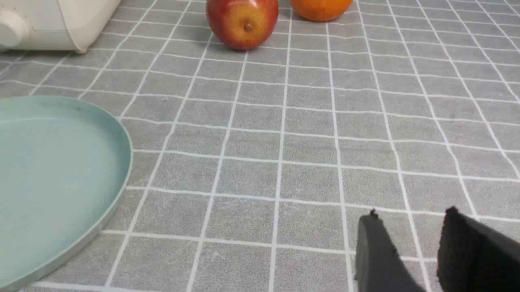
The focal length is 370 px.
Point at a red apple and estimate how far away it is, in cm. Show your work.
Position in the image: (242, 19)
Edge pixels: (209, 24), (275, 24)
Size in the image = 275 - 209 = 66 px
True size ~ 7.3 cm
Depth = focal length * true size / size in the image = 370 * 7.3 / 66 = 40.9 cm
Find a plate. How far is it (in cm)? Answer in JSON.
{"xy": [66, 143], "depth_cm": 30.0}
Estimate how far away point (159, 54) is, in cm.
42.1
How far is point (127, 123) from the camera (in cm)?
33.1
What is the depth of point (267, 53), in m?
0.43
